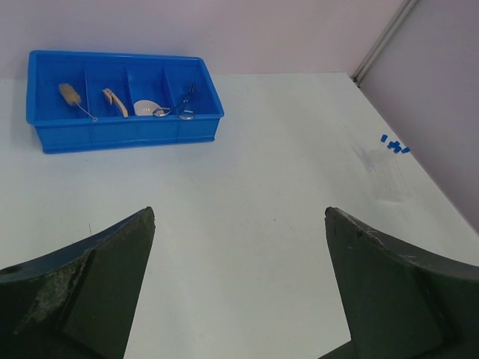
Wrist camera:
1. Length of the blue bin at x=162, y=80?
35.3 cm
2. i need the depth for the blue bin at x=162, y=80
69.3 cm
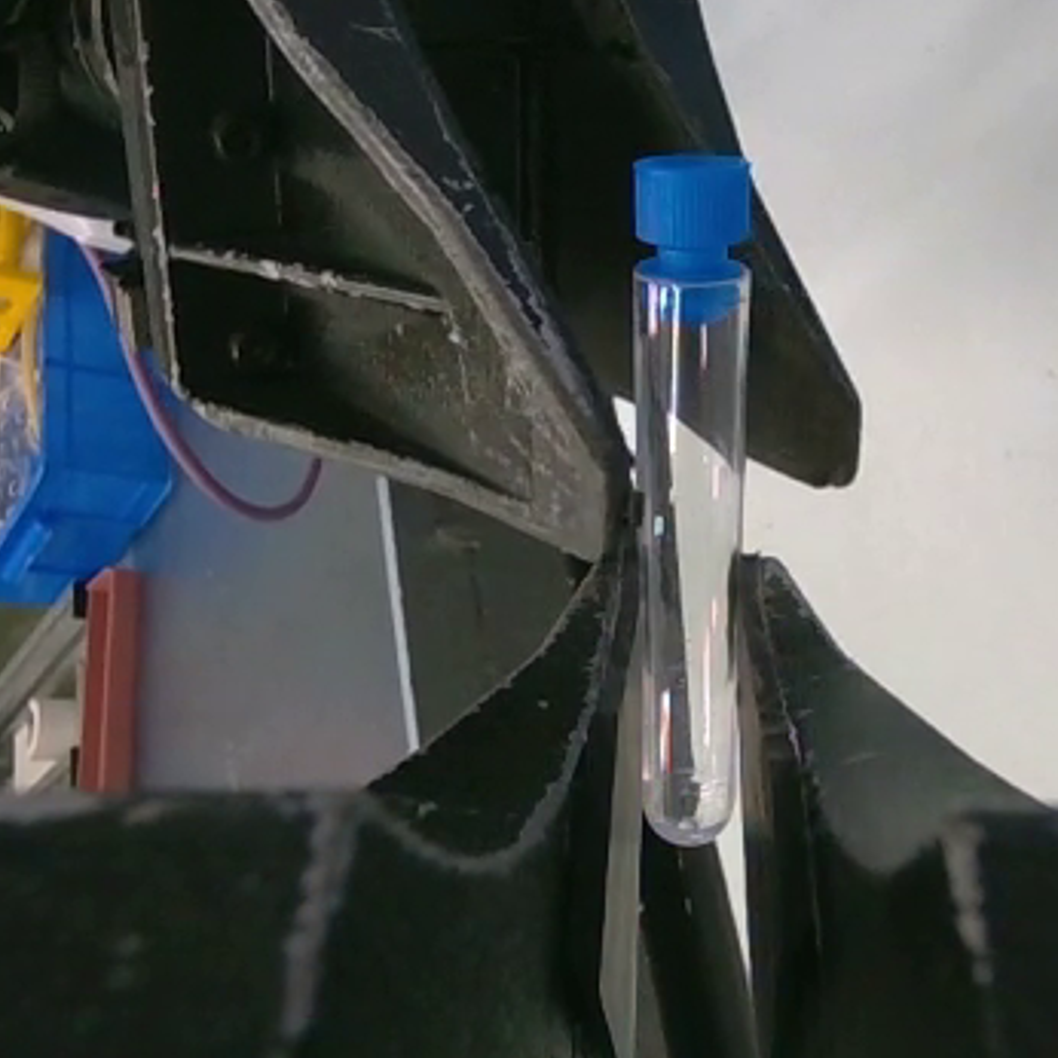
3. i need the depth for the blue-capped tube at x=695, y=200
12.6 cm
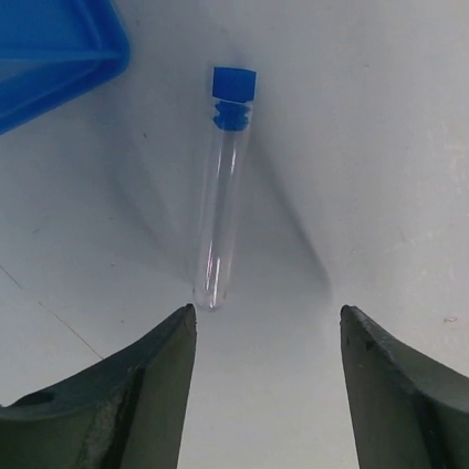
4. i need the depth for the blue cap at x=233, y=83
12.8 cm
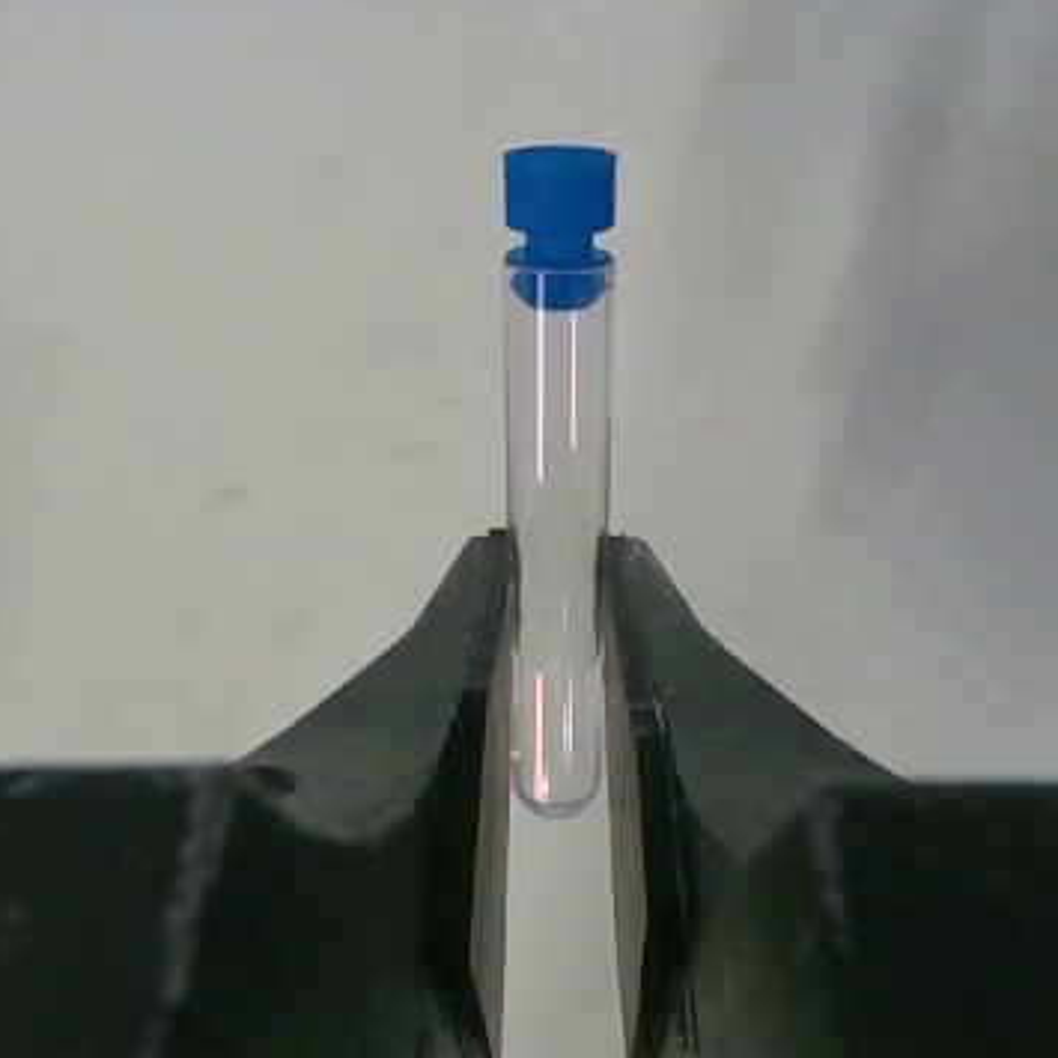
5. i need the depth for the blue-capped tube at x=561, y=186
12.8 cm
